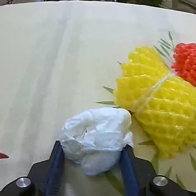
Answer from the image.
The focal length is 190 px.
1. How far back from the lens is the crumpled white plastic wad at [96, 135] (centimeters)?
The depth is 10.4 centimeters.
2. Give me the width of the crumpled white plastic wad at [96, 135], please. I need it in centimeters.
4.2 centimeters or so.
